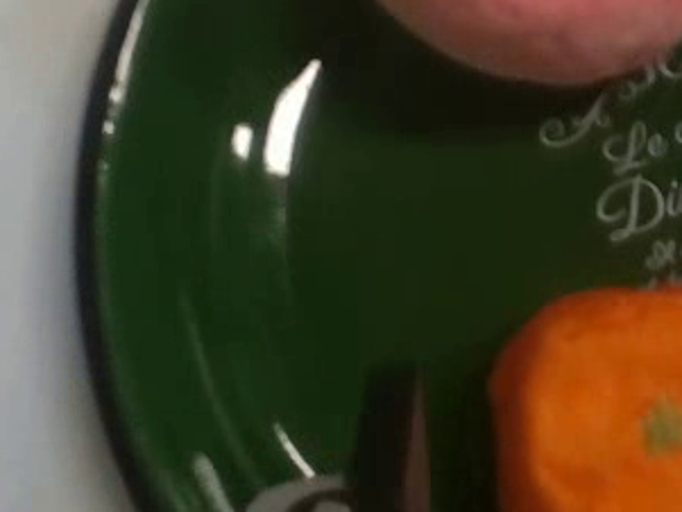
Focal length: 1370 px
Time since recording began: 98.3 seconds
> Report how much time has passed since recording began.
98.3 seconds have passed since recording began.
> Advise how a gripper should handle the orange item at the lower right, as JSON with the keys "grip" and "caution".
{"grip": "close gently around its sides", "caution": "avoid squeezing hard, and lift it clear before moving sideways"}
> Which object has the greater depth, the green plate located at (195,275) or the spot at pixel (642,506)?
the green plate located at (195,275)
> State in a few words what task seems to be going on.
Picking or placing an orange item
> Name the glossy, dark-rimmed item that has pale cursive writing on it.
It is a green plate.
